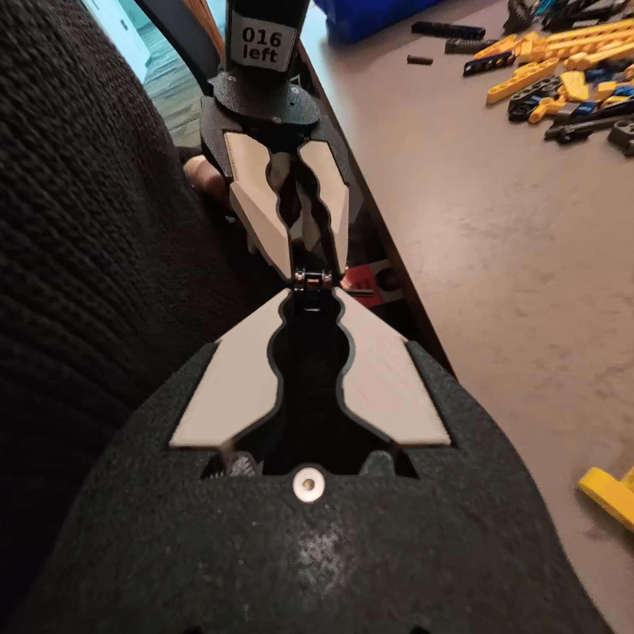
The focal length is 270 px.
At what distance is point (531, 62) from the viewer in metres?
0.228

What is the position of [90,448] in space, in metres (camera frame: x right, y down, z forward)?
(-0.090, 0.052, 0.106)

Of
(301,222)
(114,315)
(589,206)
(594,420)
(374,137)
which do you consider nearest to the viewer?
(594,420)

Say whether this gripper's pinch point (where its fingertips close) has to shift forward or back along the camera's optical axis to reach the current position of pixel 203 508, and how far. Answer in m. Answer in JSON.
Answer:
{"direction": "back", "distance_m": 0.104}

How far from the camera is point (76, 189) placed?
0.385ft

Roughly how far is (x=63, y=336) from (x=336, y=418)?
5.37 inches

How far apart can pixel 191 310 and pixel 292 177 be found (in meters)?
0.120

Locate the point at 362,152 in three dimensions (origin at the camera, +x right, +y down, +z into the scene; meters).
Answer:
(0.040, -0.146, 0.236)

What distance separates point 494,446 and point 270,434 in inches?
2.15

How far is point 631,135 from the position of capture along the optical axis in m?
0.154

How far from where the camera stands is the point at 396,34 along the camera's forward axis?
0.345 meters

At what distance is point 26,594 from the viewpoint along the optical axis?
0.084 m

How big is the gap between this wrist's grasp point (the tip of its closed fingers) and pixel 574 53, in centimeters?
29.3

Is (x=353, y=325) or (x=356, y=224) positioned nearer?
(x=353, y=325)

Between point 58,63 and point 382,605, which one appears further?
point 58,63

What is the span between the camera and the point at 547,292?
13.1 cm

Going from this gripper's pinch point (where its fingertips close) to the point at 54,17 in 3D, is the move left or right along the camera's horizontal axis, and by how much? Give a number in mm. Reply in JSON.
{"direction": "left", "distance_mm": 112}

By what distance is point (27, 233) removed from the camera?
0.099m

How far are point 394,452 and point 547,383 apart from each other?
0.093 metres

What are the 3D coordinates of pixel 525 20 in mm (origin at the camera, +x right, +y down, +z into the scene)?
(198, -282, 253)

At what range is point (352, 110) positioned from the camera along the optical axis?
278mm

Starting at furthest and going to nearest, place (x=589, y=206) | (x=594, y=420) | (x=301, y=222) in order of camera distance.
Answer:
1. (x=301, y=222)
2. (x=589, y=206)
3. (x=594, y=420)

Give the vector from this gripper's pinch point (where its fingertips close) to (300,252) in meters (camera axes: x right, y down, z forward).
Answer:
(-0.012, -0.034, 0.048)

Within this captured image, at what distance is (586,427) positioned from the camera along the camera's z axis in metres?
0.102

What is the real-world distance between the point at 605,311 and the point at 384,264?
0.378ft

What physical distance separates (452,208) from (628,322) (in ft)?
0.346

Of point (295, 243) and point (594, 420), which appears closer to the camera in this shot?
point (594, 420)
